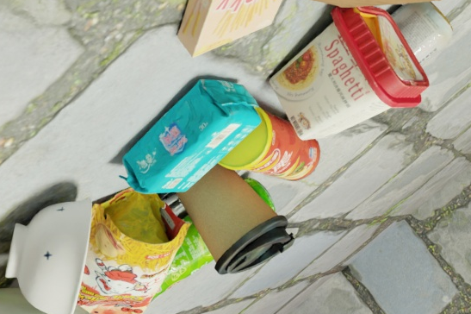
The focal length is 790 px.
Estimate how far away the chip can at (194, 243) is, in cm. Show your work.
Edge pixels: (260, 182), (154, 297)
Actual span across the line of sight ≈ 20.4 cm
Apparent span = √((260 - 154)² + (297 - 182)²) = 156 px
Distance = focal length × actual span / apparent span = 790 × 20.4 / 156 = 103.3 cm
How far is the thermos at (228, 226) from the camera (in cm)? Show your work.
Edge pixels: (212, 168), (261, 264)
Actual span across the line of sight ≈ 11.5 cm
Apparent span = √((261 - 212)² + (264 - 168)²) = 108 px
Distance = focal length × actual span / apparent span = 790 × 11.5 / 108 = 84.1 cm
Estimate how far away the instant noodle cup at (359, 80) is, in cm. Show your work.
Edge pixels: (280, 104), (406, 40)
Actual span across the line of sight ≈ 14.6 cm
Apparent span = √((406 - 280)² + (104 - 40)²) = 141 px
Distance = focal length × actual span / apparent span = 790 × 14.6 / 141 = 81.8 cm
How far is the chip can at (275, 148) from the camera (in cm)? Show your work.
Edge pixels: (245, 137), (305, 177)
Actual span across the line of sight ≈ 8.1 cm
Apparent span = √((305 - 245)² + (177 - 137)²) = 72 px
Distance = focal length × actual span / apparent span = 790 × 8.1 / 72 = 88.9 cm
